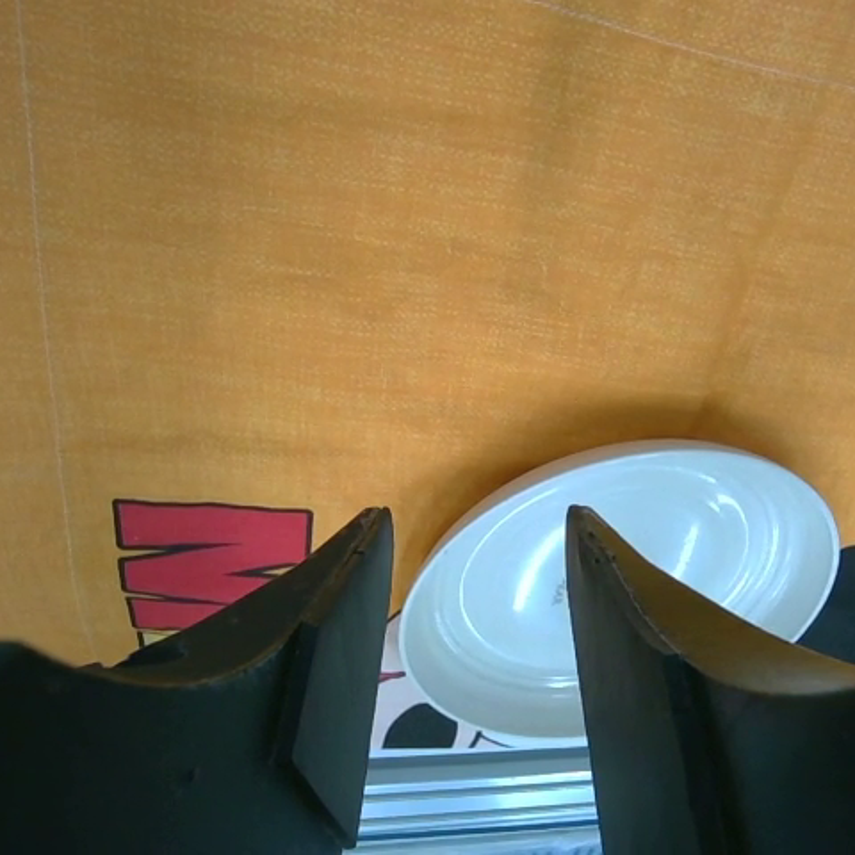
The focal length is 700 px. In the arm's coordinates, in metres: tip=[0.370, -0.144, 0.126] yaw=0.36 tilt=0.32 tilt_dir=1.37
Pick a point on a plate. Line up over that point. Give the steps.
Plate: at (722, 517)
Going straight down, the gripper lands at: (425, 316)
Offset right in the picture ≈ 0.126 m
Offset up in the picture ≈ -0.106 m
Picture right, in the arm's axes = (cos(yaw), sin(yaw)) = (cos(0.36), sin(0.36)) = (0.936, 0.352)
Picture up, in the arm's axes = (-sin(yaw), cos(yaw)) = (-0.352, 0.936)
Move = offset right × picture right + offset up × picture up = 0.126 × (0.936, 0.352) + (-0.106) × (-0.352, 0.936) = (0.155, -0.055) m
Goal = tip + move = (0.370, -0.144) + (0.155, -0.055) = (0.525, -0.199) m
Length of the move = √(0.155² + (-0.055)²) = 0.164 m
Lined up before the move (within 0.02 m)? 0.164 ≥ 0.02, so no
